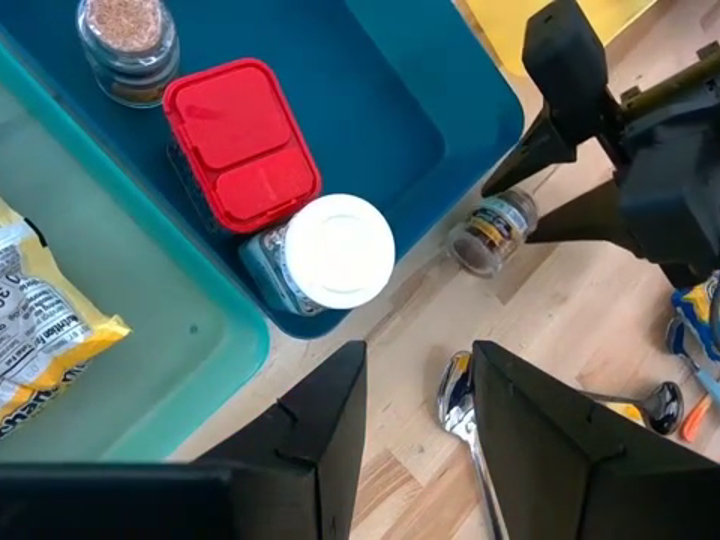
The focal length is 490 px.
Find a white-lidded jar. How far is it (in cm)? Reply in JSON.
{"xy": [320, 261], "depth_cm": 18.0}
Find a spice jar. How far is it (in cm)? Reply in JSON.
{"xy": [486, 237], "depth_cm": 30.6}
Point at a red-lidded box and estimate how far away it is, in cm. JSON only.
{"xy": [236, 132], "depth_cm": 19.3}
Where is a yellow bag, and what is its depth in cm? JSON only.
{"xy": [0, 329], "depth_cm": 19.1}
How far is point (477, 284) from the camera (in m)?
0.339
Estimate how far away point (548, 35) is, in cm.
22.7
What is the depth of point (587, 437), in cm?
6.4
